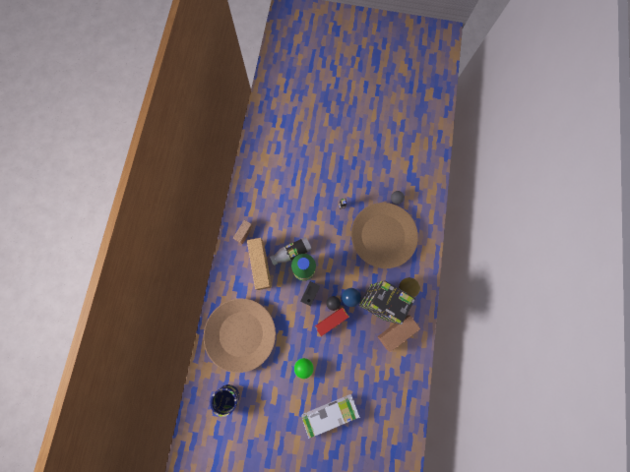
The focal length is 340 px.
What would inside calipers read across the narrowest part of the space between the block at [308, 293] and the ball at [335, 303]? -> roughly 0.036 m
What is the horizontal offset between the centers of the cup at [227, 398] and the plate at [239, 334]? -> roughly 0.178 m
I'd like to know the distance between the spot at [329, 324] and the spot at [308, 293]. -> roughly 0.107 m
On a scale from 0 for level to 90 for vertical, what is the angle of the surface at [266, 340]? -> roughly 30 deg
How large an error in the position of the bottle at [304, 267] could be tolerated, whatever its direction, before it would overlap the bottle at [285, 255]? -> roughly 0.009 m
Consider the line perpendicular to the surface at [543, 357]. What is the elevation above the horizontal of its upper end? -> roughly 0 deg
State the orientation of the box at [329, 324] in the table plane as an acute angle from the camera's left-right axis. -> roughly 34 deg
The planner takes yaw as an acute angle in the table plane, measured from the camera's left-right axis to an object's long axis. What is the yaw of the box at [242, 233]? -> roughly 61 deg
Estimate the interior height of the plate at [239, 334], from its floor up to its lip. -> roughly 0.023 m
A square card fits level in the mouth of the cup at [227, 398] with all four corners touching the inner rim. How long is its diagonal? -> roughly 0.063 m
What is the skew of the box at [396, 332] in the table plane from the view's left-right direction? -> roughly 35 deg
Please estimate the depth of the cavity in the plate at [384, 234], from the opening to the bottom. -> roughly 0.016 m
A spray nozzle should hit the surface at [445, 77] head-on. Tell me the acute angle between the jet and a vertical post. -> roughly 0 deg
